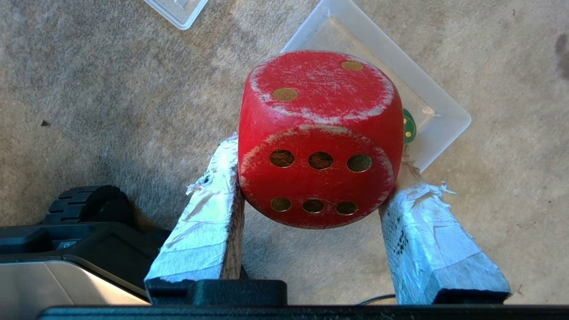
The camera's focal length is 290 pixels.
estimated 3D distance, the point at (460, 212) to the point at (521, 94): 8.5 inches
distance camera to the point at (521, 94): 18.2 inches
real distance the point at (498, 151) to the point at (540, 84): 4.7 inches
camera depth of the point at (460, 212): 20.3 inches
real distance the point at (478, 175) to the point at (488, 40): 8.6 inches
